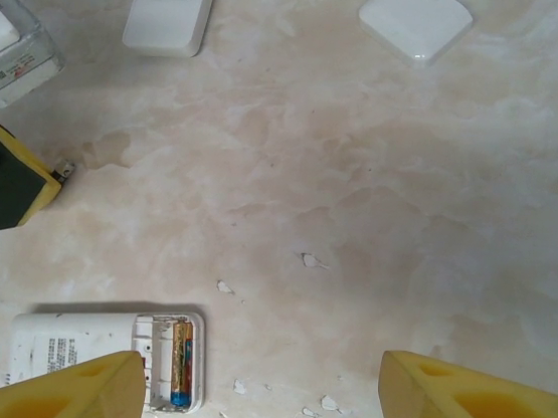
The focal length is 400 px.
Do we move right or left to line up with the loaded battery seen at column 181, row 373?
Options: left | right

left

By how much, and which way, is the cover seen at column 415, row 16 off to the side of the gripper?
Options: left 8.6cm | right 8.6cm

right 8.6cm

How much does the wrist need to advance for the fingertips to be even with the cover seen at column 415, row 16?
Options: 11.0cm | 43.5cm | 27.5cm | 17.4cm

17.4cm

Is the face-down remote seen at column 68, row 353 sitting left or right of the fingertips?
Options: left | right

left

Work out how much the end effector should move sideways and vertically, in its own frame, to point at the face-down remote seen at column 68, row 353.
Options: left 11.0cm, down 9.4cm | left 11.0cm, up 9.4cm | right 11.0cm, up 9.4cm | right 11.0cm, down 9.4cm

left 11.0cm, down 9.4cm

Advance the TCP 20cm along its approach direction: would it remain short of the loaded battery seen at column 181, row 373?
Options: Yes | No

No

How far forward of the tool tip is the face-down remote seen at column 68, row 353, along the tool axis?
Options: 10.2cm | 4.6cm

10.2cm

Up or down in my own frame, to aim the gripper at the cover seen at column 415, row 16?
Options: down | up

up

